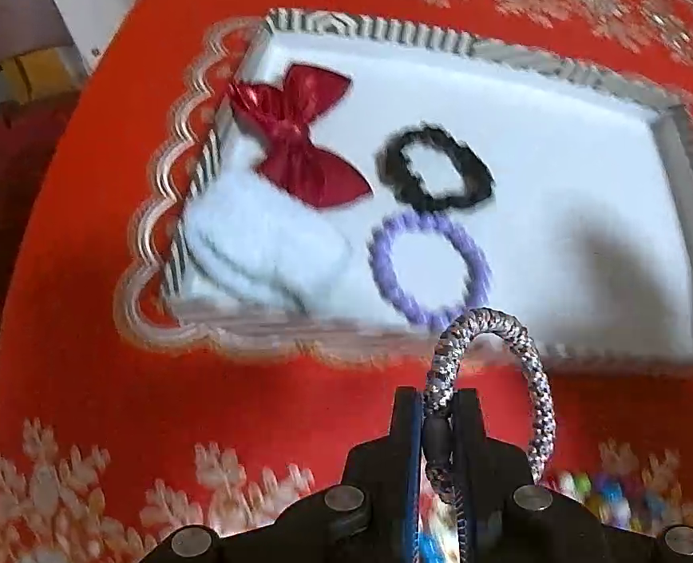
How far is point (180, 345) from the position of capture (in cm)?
24.0

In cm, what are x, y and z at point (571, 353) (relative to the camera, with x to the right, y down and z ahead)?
(10.4, 3.4, 21.1)

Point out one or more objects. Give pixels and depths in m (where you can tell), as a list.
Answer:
- red bow [299,137]: 0.277 m
- black scrunchie [439,169]: 0.295 m
- white fluffy band [255,245]
- purple bead bracelet [431,269]
- silver braided bracelet [523,353]

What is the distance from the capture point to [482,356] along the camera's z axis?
0.769 feet

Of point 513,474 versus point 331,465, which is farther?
point 331,465

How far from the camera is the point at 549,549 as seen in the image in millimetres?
60

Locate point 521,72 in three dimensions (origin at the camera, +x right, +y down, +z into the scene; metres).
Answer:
(0.125, -0.156, 0.324)

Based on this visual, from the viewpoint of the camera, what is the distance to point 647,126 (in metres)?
0.33

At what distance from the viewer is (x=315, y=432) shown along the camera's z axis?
225 millimetres

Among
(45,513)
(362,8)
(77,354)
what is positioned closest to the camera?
(45,513)

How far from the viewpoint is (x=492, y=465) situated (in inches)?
3.33

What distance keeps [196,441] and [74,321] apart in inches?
3.82

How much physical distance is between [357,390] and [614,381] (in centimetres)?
14.4

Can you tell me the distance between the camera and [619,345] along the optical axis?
0.25 m

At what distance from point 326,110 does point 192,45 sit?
147mm

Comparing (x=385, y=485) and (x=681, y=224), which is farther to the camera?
(x=681, y=224)

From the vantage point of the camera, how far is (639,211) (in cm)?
29.4

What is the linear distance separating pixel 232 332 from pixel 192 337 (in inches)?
0.87
